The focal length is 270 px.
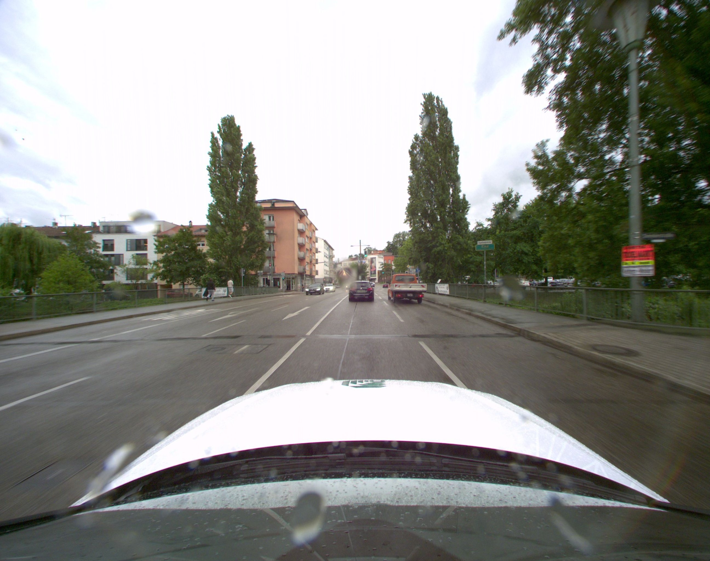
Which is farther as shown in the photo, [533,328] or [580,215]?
[580,215]

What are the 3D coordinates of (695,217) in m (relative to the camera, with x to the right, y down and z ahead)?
(10.46, -1.91, 8.28)

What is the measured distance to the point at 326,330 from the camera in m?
7.92

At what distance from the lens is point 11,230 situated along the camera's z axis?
3888 centimetres

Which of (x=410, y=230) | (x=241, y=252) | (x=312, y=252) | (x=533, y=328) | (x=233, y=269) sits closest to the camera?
(x=533, y=328)

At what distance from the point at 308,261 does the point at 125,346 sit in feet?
178

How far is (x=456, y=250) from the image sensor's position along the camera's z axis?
3921cm

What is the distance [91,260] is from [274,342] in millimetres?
52960

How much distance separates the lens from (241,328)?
8377mm

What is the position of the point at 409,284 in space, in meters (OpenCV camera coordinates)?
(2.93, 0.33, 15.86)

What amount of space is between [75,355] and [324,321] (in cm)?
604

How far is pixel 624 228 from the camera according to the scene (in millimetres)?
8504

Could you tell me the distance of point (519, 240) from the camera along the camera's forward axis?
4111 cm

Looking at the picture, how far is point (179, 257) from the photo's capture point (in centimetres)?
3913

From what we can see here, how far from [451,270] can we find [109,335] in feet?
120

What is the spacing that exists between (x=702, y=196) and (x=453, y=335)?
918cm

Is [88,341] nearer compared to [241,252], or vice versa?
[88,341]

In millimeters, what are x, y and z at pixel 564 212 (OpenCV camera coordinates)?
(8464, -2718, 10966)

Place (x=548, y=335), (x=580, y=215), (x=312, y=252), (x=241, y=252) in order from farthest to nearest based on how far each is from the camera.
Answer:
(x=312, y=252), (x=241, y=252), (x=580, y=215), (x=548, y=335)

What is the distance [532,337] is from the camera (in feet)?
22.7

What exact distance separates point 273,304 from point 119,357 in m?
11.3

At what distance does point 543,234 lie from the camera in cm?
1159

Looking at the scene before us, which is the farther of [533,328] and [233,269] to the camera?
[233,269]
